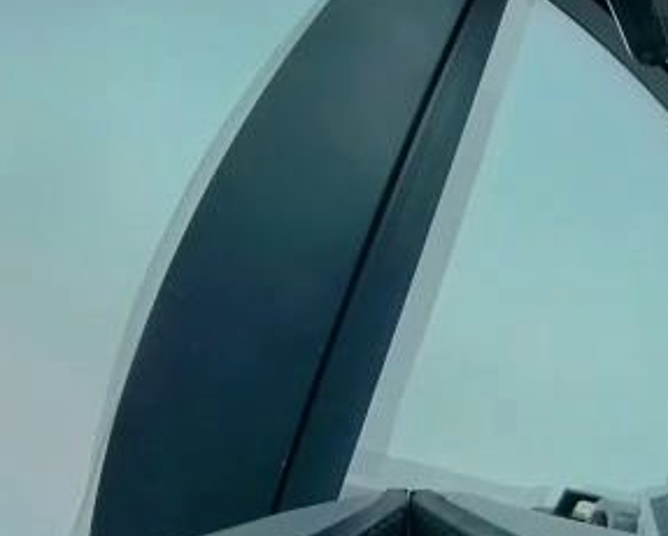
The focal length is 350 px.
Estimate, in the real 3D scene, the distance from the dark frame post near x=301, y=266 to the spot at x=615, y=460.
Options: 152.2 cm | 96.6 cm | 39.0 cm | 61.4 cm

61.4 cm

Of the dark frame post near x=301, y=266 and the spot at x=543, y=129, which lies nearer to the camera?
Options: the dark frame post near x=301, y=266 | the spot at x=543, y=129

the dark frame post near x=301, y=266

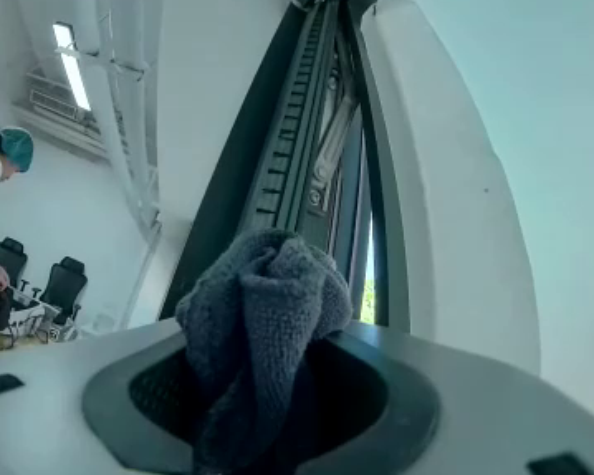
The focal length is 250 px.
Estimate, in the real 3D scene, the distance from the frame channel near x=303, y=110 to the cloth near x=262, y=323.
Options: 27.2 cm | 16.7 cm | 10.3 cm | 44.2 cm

16.7 cm

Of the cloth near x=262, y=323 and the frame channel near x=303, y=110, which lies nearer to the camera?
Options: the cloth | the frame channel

the cloth

